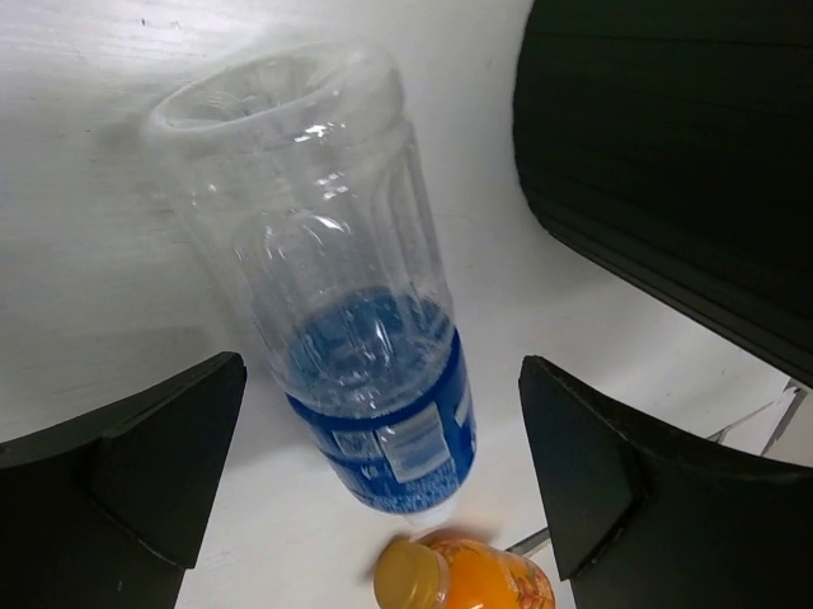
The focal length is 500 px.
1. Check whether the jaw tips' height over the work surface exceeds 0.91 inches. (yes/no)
Yes.
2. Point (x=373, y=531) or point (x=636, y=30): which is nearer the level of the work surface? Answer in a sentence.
It's point (x=373, y=531).
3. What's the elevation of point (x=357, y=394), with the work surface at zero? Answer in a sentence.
Its height is 2.1 inches.
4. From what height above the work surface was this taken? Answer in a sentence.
It's 6.2 inches up.
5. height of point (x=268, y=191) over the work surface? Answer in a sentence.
It's 1.8 inches up.
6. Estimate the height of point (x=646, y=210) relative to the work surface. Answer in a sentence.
It's 2.6 inches up.
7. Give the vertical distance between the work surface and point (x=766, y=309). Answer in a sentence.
Its height is 4.3 inches.
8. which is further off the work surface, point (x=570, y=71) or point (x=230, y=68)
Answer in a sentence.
Point (x=570, y=71) is higher.
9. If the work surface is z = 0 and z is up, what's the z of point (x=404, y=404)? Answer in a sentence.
Its height is 2.4 inches.
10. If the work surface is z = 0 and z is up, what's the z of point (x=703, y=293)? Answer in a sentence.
It's 3.5 inches up.
